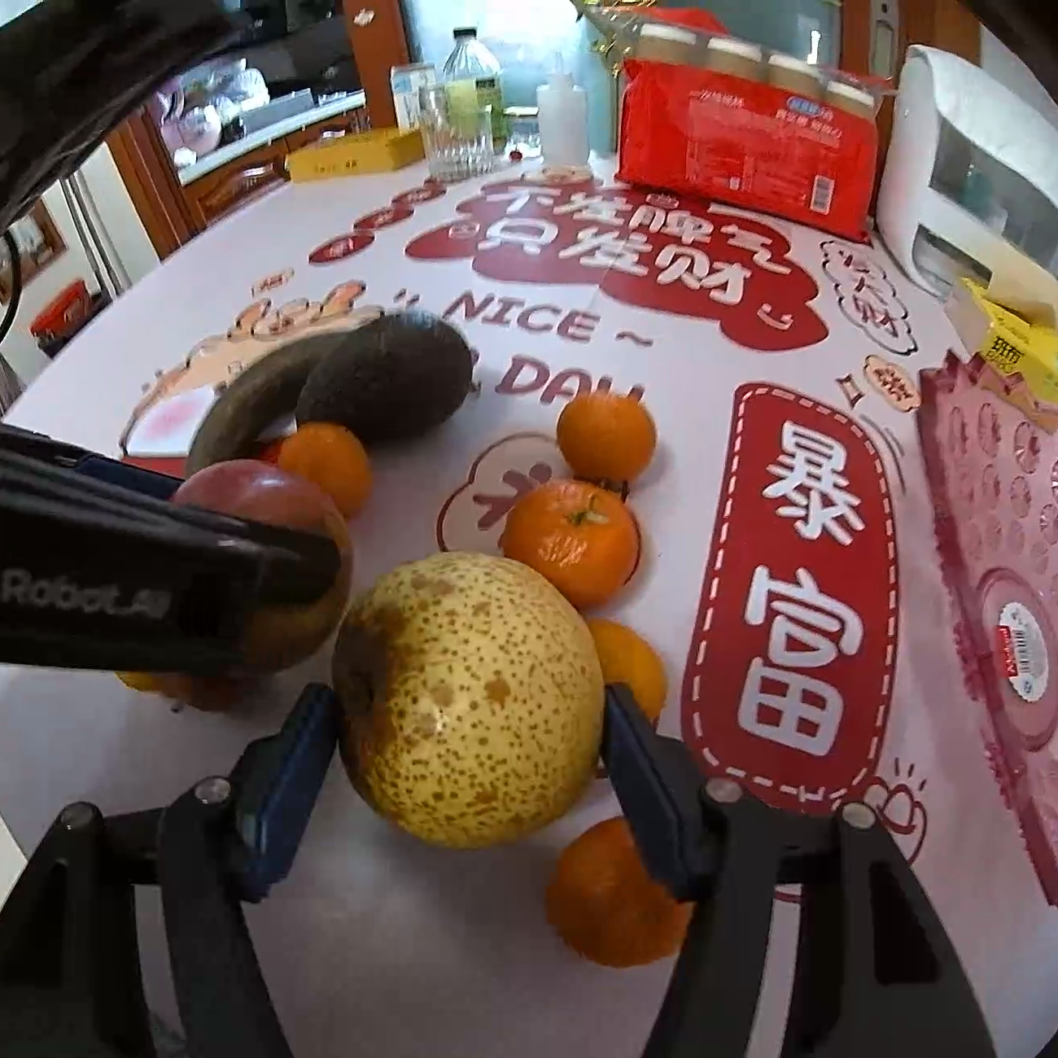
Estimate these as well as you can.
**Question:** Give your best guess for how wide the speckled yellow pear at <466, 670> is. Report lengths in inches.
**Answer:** 2.2 in

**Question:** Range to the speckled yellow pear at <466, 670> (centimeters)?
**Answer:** 9.3 cm

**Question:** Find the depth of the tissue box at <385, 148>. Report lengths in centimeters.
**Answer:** 46.1 cm

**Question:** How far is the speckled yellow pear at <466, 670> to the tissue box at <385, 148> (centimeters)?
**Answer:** 66.1 cm

